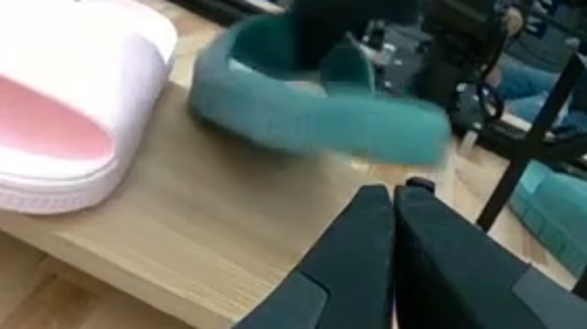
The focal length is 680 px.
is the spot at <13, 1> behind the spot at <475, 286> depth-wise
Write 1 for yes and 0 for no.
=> 1
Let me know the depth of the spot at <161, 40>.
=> approx. 42.6 centimeters
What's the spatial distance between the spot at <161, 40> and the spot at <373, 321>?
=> approx. 38.5 centimeters
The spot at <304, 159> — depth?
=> approx. 45.3 centimeters
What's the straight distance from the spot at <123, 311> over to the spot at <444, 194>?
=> approx. 35.3 centimeters
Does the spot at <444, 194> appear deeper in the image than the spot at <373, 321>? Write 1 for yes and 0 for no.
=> 1
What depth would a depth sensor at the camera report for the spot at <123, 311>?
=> approx. 33.3 centimeters
